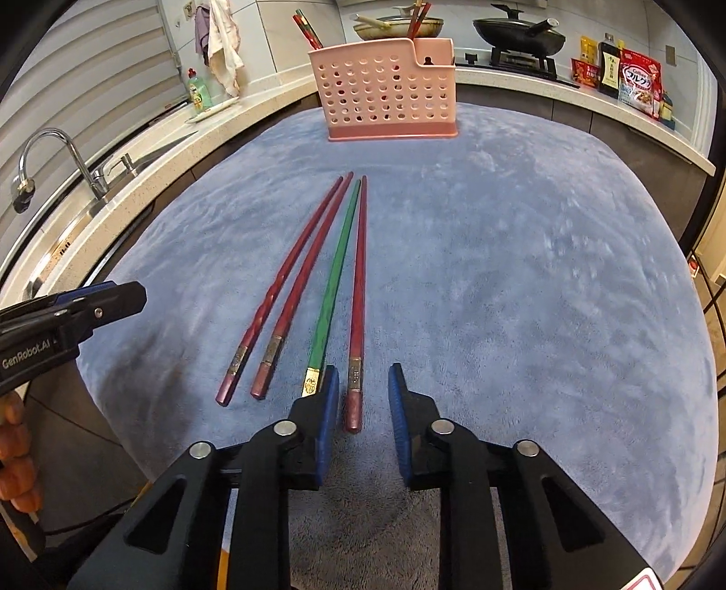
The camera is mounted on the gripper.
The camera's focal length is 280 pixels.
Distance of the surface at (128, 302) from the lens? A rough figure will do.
About 12 cm.
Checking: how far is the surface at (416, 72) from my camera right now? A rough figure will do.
About 25 cm.
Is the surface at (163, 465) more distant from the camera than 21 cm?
No.
